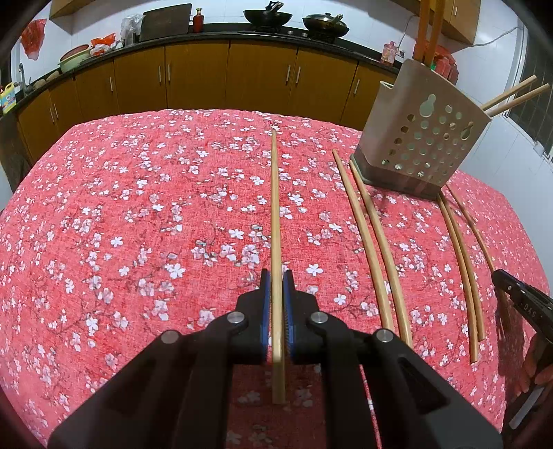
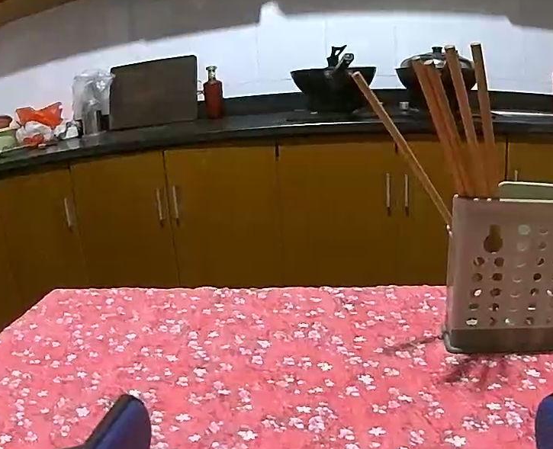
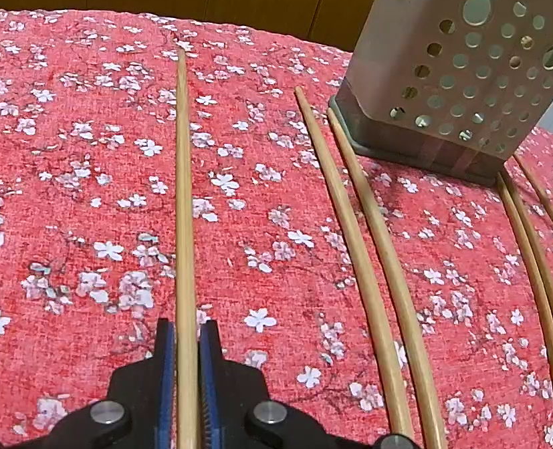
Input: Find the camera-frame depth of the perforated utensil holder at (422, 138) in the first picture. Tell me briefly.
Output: 16.3 centimetres.
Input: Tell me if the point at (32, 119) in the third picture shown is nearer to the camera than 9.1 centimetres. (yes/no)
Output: no
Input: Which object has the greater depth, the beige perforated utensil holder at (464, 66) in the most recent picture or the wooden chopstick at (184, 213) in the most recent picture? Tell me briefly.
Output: That would be the beige perforated utensil holder.
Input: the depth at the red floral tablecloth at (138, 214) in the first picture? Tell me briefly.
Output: Maybe 14.5 centimetres.
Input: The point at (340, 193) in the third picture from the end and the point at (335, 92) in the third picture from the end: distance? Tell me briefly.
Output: I'd say 125.0 centimetres.
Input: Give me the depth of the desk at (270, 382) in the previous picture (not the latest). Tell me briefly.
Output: I'd estimate 37.1 centimetres.
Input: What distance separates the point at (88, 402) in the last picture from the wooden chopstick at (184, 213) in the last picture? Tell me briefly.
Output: Around 8.1 centimetres, point to point.
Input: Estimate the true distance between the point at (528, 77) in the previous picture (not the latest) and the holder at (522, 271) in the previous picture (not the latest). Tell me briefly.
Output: Straight line: 190.2 centimetres.
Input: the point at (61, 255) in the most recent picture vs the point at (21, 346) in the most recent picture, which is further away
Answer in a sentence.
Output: The point at (61, 255) in the most recent picture is further away.
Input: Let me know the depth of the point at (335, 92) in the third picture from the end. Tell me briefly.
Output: It's about 110.7 centimetres away.
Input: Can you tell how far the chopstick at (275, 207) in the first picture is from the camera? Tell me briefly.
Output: About 16.8 centimetres.
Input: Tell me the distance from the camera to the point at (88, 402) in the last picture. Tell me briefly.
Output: Depth: 10.3 centimetres.
